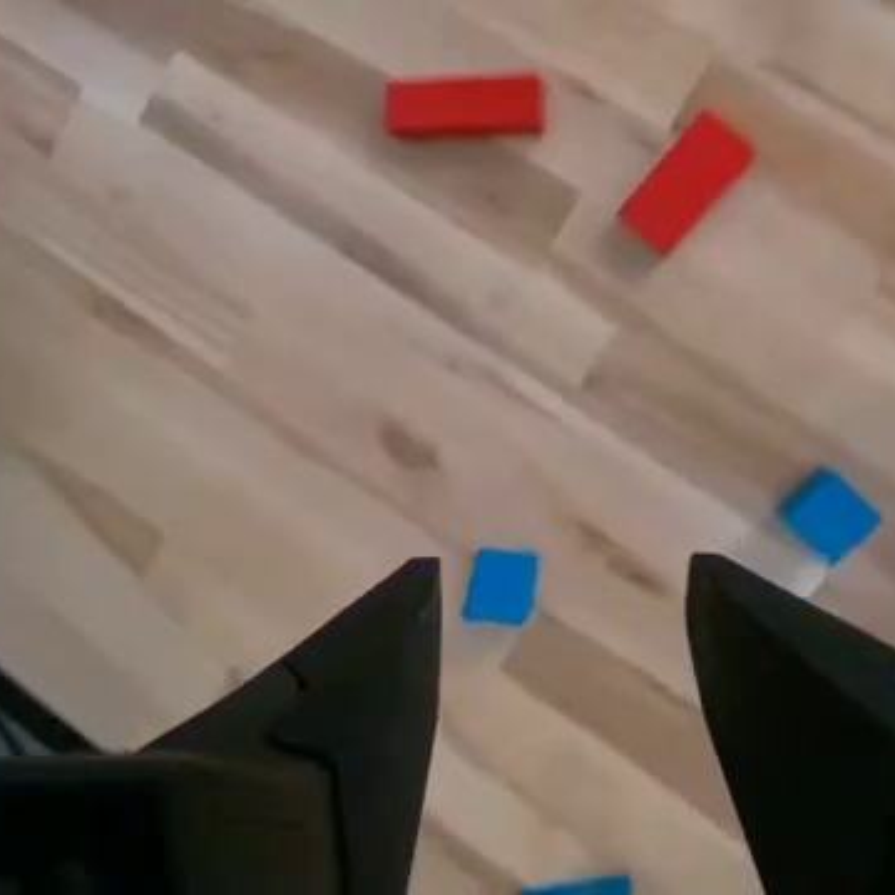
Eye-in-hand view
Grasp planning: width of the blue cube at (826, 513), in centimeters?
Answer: Maybe 3.5 cm.
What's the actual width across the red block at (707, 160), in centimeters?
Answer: 3.0 cm, roughly.
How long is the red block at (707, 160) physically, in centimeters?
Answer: 6.0 cm, roughly.
